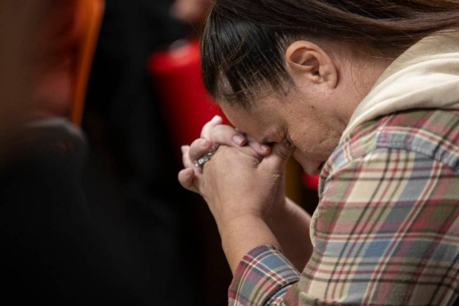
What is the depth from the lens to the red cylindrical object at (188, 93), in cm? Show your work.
Edges: (168, 49), (198, 137)
Physical span across the view ~ 14.3 cm
Apparent span = sqrt((198 - 168)**2 + (137 - 49)**2) = 93 px
Focal length ~ 2160 px
Depth = focal length * physical span / apparent span = 2160 * 14.3 / 93 = 332.1 cm
